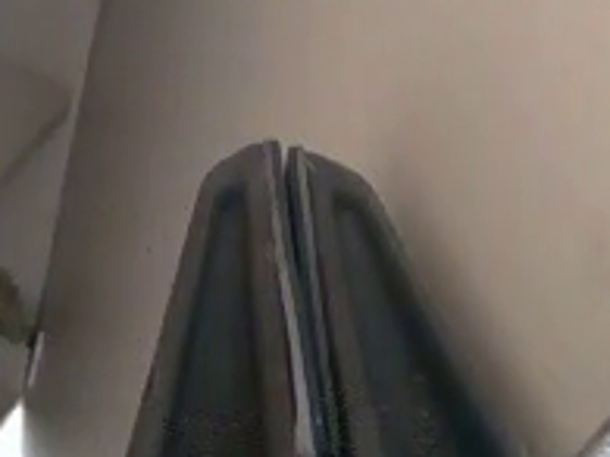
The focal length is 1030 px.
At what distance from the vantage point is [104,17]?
0.439 meters

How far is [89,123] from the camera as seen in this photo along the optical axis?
0.459 metres

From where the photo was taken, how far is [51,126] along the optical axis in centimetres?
48.0

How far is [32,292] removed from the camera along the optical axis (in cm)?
56.9
